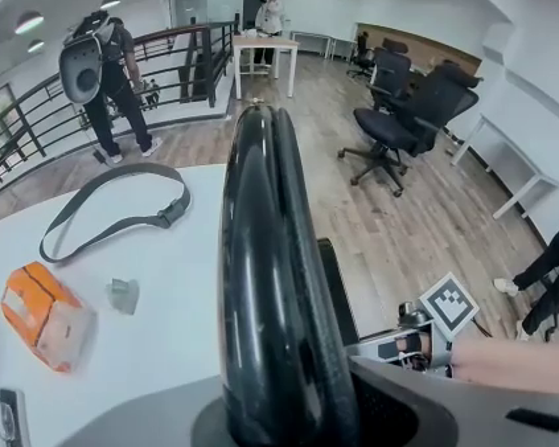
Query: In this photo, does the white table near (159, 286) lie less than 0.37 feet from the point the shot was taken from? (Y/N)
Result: N
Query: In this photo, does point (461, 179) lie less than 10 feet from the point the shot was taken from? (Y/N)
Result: Y
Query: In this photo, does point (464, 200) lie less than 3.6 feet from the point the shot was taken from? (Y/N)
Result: N
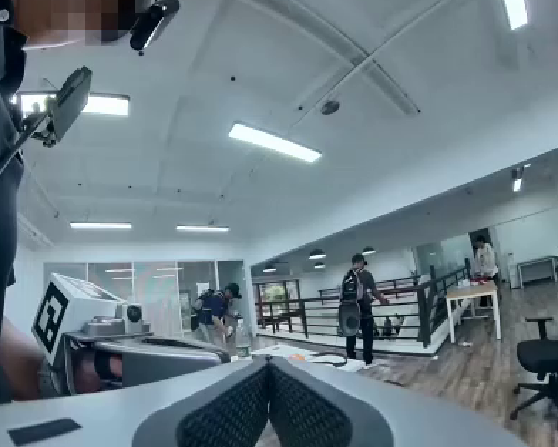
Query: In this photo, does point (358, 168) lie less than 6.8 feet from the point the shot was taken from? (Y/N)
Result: N
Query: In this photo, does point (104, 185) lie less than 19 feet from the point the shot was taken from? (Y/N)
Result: Y
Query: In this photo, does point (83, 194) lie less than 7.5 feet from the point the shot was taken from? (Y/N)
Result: N
